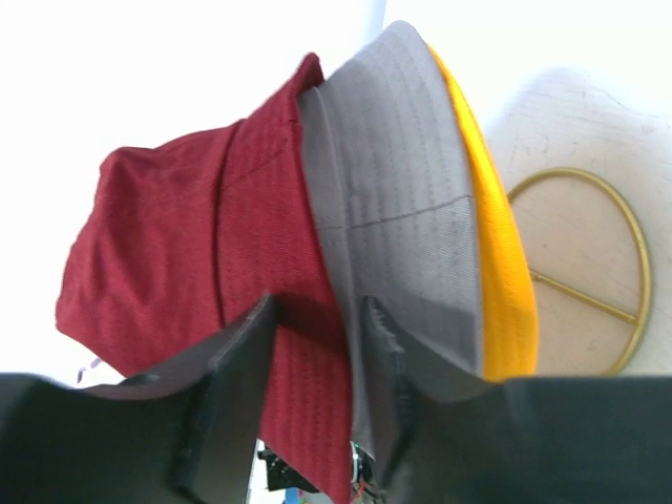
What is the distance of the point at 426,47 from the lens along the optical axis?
153 millimetres

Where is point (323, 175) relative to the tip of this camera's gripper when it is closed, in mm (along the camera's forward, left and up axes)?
(9, -2, 48)

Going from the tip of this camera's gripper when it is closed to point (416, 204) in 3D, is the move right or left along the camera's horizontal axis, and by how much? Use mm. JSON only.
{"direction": "right", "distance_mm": 33}

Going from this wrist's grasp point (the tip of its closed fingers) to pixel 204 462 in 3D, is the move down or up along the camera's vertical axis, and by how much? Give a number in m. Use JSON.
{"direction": "down", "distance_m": 0.018}

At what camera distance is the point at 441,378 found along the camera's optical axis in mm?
76

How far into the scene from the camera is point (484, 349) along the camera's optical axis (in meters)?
0.135

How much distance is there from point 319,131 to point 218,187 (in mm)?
47

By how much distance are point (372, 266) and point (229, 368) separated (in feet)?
0.243

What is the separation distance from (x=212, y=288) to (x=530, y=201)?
0.748 feet

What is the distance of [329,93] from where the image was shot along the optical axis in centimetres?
17.8

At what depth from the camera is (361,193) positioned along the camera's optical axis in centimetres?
15.3

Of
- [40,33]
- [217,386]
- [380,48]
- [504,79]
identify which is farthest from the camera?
[40,33]

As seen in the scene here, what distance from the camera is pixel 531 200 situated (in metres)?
0.284

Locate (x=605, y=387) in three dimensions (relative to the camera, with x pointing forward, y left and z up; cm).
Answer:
(3.4, -2.3, -1.1)

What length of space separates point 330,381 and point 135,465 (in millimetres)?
95

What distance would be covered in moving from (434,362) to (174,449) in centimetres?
5.3

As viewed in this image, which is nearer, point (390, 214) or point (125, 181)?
point (390, 214)

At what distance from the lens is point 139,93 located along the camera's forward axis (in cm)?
60.0

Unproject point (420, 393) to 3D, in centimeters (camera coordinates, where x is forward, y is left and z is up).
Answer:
(6.5, -1.3, -2.1)

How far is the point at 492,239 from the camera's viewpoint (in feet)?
0.414

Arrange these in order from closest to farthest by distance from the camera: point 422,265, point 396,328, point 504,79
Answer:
1. point 396,328
2. point 422,265
3. point 504,79

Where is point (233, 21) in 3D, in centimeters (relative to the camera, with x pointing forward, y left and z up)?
(57.9, 14.6, 33.6)

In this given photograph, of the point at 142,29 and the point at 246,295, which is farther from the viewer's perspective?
the point at 142,29

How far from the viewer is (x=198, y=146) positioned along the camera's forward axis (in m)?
0.189

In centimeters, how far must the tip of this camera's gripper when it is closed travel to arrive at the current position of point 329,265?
1.5

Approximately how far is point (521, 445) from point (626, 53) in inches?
10.32

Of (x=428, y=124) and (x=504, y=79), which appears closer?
(x=428, y=124)
